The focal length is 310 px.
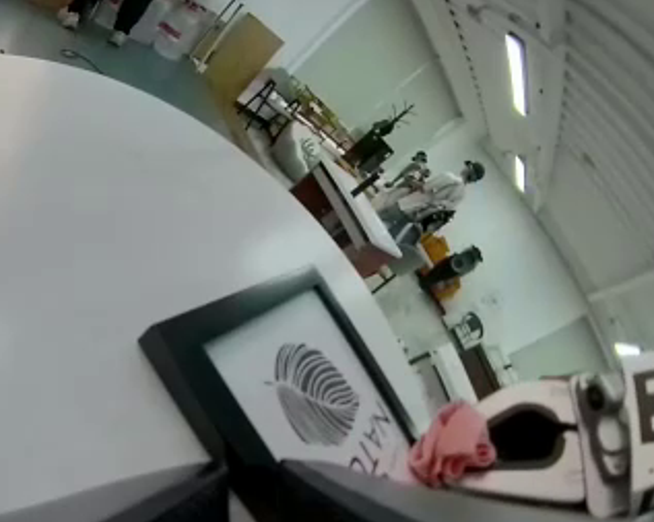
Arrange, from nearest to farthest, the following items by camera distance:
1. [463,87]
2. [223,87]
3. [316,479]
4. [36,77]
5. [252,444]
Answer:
[316,479]
[252,444]
[36,77]
[223,87]
[463,87]

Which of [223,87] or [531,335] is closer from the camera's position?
[223,87]

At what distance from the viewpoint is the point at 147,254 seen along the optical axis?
125 mm

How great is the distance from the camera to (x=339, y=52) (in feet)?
11.898

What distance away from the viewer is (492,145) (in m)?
5.003

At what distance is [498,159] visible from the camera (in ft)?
16.341

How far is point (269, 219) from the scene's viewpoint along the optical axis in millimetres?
249

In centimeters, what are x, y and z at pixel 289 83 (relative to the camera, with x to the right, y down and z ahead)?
(-34.8, -205.0, 341.5)

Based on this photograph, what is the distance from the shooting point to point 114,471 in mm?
64

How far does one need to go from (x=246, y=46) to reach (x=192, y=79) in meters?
0.751

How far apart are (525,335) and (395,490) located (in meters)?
5.551

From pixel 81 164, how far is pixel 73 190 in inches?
0.84

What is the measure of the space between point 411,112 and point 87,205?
5270mm

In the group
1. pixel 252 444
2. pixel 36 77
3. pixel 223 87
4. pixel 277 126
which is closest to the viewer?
pixel 252 444

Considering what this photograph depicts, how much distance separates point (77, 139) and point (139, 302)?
0.101 m

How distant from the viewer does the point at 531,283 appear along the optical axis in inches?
183.88

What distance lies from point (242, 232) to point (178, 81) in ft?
8.940

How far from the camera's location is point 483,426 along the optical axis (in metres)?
0.191

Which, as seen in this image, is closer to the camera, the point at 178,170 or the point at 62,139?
the point at 62,139

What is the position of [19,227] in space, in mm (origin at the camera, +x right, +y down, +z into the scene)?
(-109, -17, 79)

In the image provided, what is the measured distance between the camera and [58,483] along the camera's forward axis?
0.049 m

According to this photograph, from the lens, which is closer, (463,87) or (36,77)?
(36,77)

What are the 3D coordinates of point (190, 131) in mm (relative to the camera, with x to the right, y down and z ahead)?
(-106, -110, 233)
